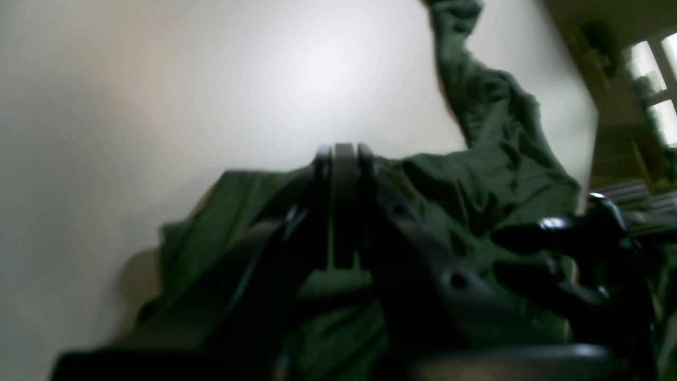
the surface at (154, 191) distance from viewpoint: 145 millimeters.
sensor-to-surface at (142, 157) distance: 146 millimeters.
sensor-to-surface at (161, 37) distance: 172 millimeters.
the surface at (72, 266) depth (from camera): 118 millimeters.
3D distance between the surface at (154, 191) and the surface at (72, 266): 45 millimeters.
